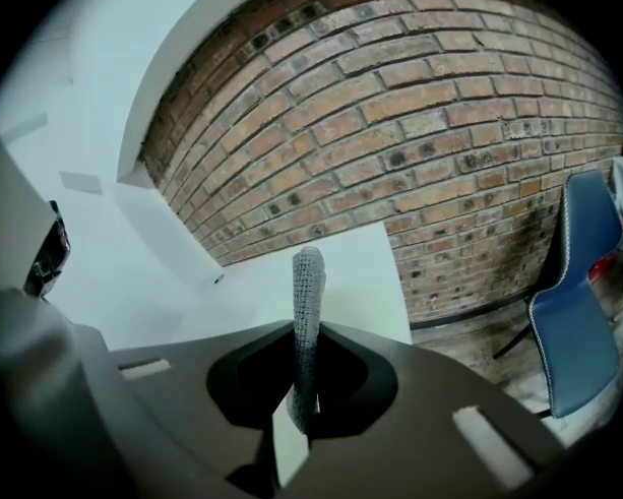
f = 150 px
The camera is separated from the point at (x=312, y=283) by 8.3 centimeters.
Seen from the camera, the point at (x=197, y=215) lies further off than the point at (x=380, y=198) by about 18.8 centimeters.
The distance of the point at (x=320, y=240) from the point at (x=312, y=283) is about 41.6 centimeters.
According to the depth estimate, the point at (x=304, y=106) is 27.1 centimeters from the camera.
